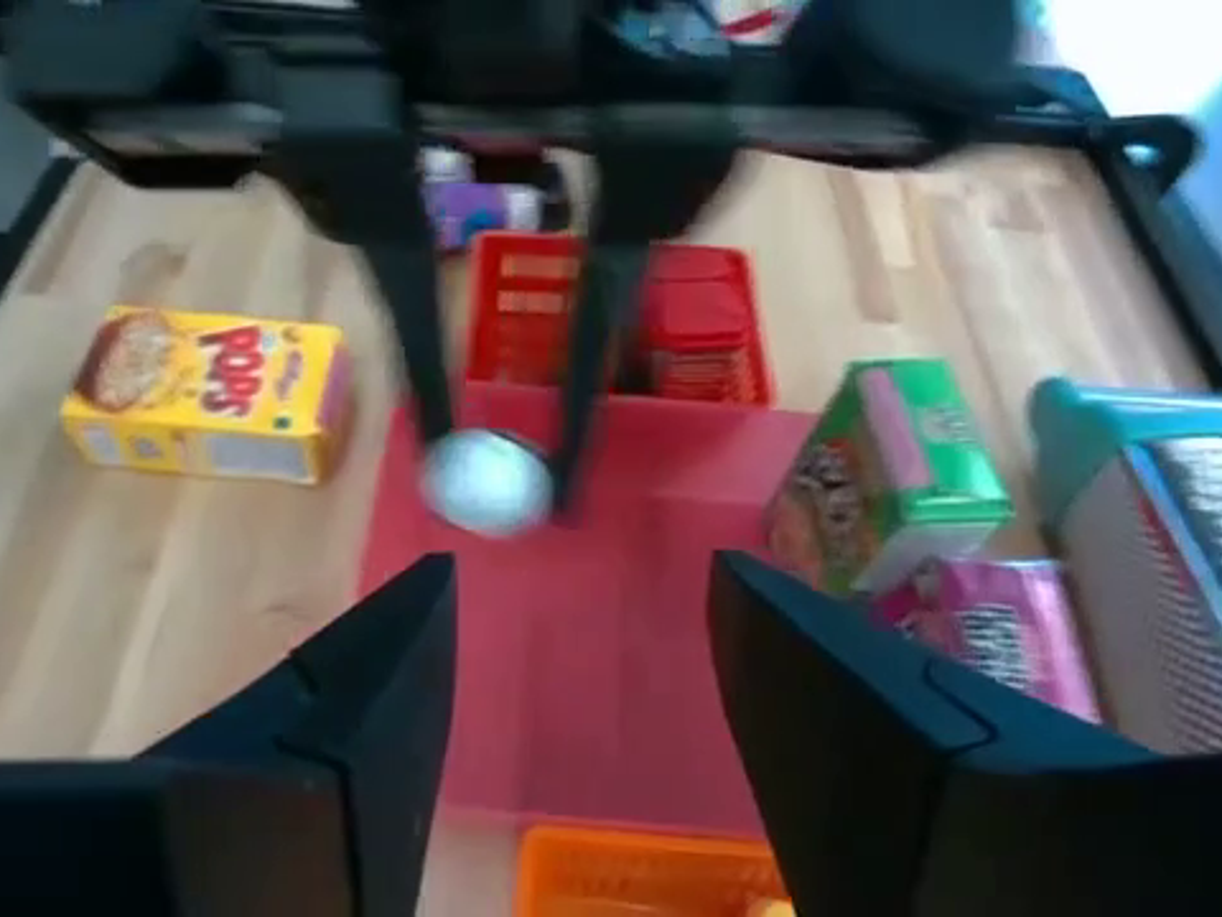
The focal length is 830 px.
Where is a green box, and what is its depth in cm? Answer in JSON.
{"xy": [892, 500], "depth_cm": 29.9}
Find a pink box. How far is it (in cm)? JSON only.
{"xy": [976, 607], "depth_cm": 26.3}
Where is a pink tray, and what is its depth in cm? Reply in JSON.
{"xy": [591, 737], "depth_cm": 35.8}
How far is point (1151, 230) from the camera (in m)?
0.56
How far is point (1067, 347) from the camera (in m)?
0.51
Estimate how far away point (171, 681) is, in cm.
36.1
